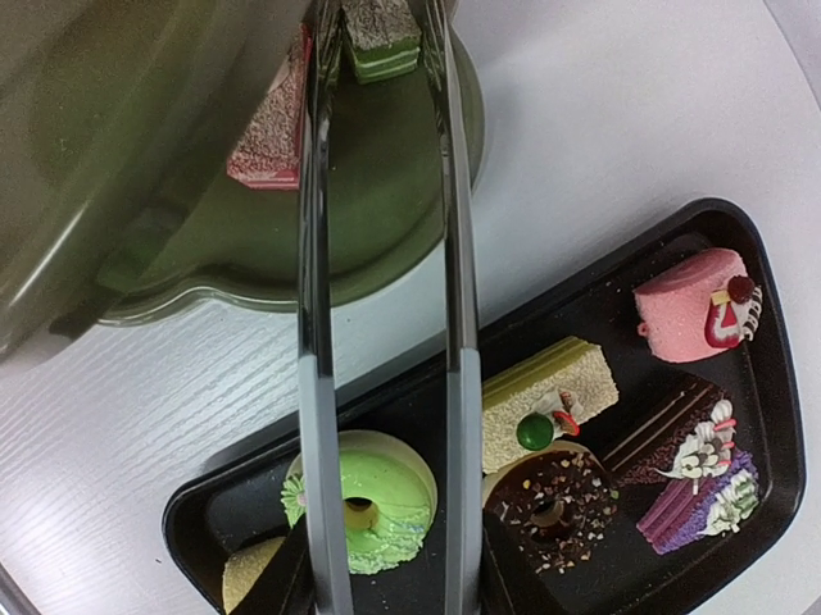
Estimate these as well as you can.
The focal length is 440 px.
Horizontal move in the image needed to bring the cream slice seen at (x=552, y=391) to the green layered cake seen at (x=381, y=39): left.
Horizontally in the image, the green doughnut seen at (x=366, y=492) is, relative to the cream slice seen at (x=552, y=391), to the left.
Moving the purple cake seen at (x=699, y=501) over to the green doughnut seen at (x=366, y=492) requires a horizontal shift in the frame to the left.
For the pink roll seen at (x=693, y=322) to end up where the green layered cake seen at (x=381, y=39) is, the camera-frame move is 13.1 cm left, 10.9 cm up and 1.0 cm back.
